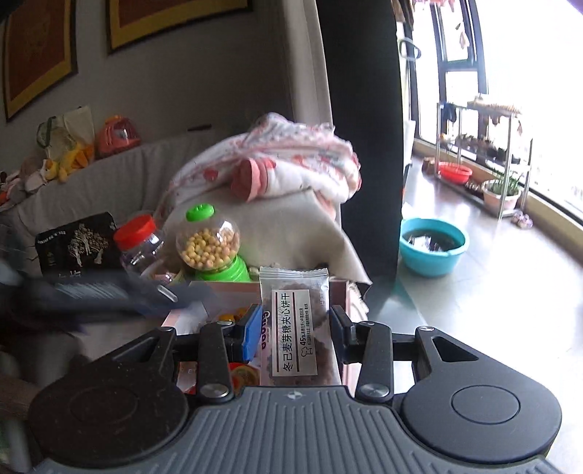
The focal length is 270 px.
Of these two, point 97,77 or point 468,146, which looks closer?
point 97,77

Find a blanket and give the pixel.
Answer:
(277, 160)

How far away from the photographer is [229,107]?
1.01 metres

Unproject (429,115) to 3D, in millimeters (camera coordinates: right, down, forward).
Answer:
(1569, -1516, 2627)

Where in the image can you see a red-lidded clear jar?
[140, 240]

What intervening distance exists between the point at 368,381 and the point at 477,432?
31 millimetres

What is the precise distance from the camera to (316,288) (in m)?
0.15

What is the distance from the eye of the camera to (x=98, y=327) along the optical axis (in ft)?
1.18

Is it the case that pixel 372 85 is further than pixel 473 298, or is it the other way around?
pixel 473 298

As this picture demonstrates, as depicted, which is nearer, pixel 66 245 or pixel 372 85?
pixel 66 245

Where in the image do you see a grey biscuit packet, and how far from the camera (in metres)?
(297, 328), 0.136 metres

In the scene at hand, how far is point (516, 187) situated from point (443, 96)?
4.562ft

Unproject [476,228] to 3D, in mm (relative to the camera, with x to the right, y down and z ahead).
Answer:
(1205, -111, 1503)

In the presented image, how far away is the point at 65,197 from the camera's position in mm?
905

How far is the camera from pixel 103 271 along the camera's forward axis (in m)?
0.39

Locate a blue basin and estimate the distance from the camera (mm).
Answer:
(433, 244), 1285 mm

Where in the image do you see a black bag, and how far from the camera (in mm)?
(76, 240), 372 mm

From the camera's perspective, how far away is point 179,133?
1.03m

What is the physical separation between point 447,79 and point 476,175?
1.12 m

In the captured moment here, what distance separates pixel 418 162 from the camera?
2.83 meters

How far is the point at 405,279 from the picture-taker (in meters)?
1.19

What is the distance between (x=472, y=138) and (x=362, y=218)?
1574 millimetres
